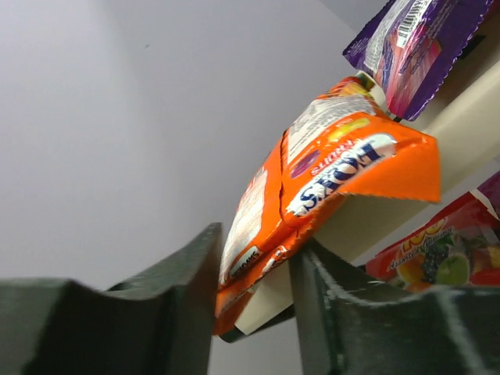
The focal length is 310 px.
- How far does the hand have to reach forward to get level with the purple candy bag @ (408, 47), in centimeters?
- Still 3.4 centimeters.
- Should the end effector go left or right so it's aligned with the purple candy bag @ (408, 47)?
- I'd say right.
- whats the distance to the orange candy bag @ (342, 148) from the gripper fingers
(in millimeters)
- About 61 millimeters.
